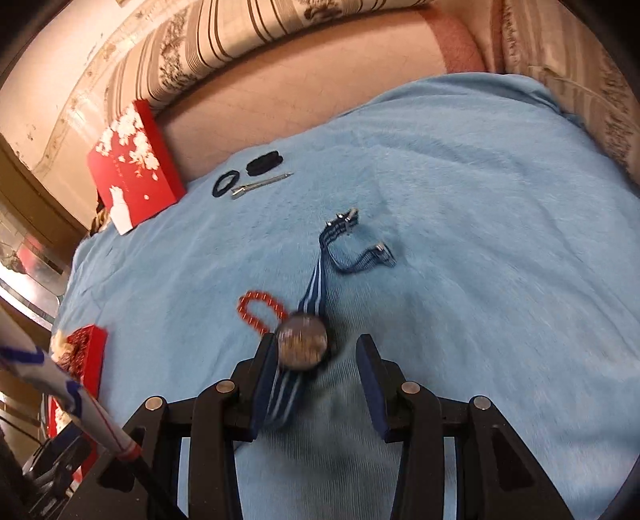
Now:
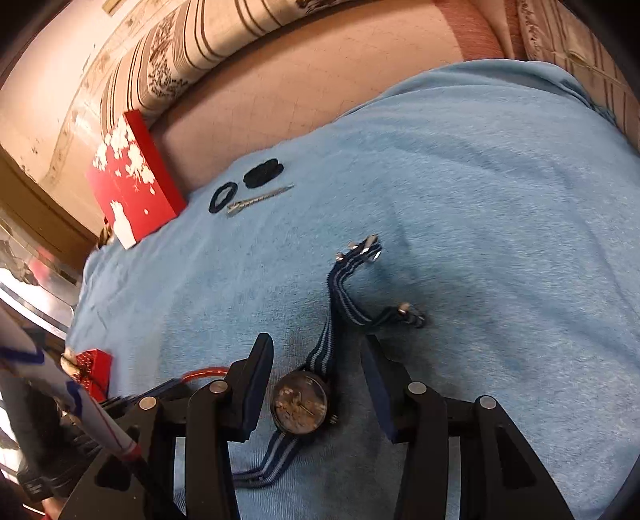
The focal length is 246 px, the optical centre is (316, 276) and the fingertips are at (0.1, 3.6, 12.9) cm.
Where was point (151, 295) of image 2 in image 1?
[152, 269]
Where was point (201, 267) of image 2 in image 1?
[209, 239]
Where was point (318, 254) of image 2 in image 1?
[317, 224]
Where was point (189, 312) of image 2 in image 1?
[198, 276]
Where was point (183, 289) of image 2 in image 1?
[191, 258]
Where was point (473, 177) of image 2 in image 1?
[443, 167]
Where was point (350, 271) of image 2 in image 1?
[336, 234]
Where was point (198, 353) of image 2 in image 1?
[205, 310]
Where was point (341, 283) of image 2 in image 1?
[328, 243]
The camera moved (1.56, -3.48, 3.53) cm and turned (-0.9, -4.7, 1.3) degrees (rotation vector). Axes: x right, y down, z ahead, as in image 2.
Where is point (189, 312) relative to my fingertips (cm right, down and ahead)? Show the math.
In image 1: (198, 276)
Lens distortion: too large to triangulate
Depth: about 21.2 cm
Right of the camera: about -12.1 cm
Down from the camera: about 3.4 cm
Offset = (right, down, depth) - fingertips = (-12.1, 3.4, 21.2) - (0.1, 3.6, 12.9) = (-12.2, -0.2, 8.3) cm
Between the fingers? no
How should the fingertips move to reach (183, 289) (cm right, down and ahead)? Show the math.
In image 1: (191, 258)
Lens distortion: large, but it mostly cancels out here
With the camera's turn undone = (191, 258) rotated by (0.9, 4.7, -1.3) degrees = (215, 257)
Parallax in x = 215 - 183 = 32 px
Pixels from centre = 215 - 316 = -101 px
Depth = (focal length * move right - pixels from centre * move ahead) / parallax = (246 * 1.56 - (-101) * 3.53) / 32 = (383.76 - (-356.53)) / 32 = 740.29 / 32 = 23.1 cm
Right of the camera: about -13.8 cm
Down from the camera: about 1.3 cm
Offset = (right, down, depth) - fingertips = (-13.8, 1.3, 23.1) - (0.1, 3.6, 12.9) = (-13.9, -2.3, 10.2) cm
Between the fingers? no
